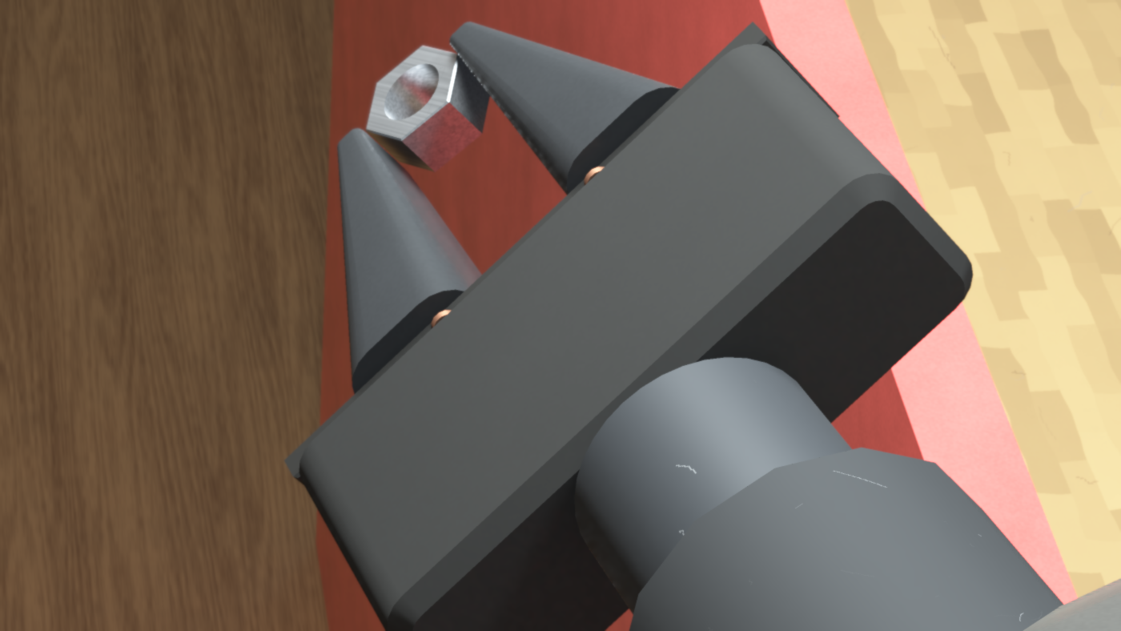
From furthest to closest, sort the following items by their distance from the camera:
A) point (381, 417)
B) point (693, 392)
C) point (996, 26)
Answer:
1. point (996, 26)
2. point (381, 417)
3. point (693, 392)

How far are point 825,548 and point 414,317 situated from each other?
121 millimetres

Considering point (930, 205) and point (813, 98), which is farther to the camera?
point (930, 205)

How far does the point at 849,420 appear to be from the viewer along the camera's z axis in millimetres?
681

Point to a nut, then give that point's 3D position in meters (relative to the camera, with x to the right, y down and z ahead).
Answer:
(427, 109), at (-0.024, -0.037, 0.566)

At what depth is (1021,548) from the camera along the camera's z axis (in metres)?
0.610

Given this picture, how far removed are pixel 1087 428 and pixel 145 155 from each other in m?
1.294

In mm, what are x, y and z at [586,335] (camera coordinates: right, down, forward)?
(4, 3, 487)

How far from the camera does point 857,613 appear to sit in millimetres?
408

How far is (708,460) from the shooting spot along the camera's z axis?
45.1 cm

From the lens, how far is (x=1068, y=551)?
0.927m

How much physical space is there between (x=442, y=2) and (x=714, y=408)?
2.661 feet

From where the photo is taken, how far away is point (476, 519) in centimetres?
47.8

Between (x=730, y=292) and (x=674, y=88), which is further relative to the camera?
(x=674, y=88)

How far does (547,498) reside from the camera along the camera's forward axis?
476mm

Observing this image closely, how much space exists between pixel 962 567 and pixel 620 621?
0.542 meters

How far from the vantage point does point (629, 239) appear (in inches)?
19.42

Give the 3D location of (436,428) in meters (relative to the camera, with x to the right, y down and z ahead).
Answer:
(-0.019, 0.018, 0.496)
